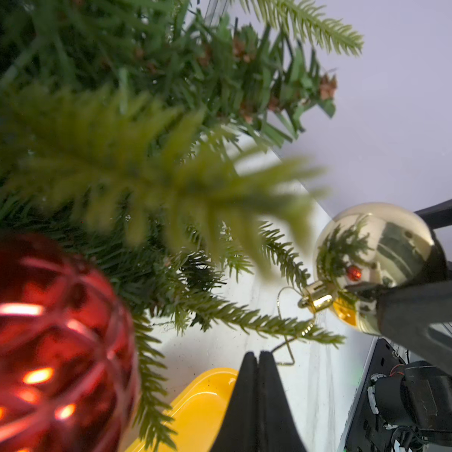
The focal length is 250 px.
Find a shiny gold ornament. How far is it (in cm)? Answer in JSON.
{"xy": [378, 245], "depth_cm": 10.9}
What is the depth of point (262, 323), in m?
0.113
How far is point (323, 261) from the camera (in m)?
0.126
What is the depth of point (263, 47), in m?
0.064
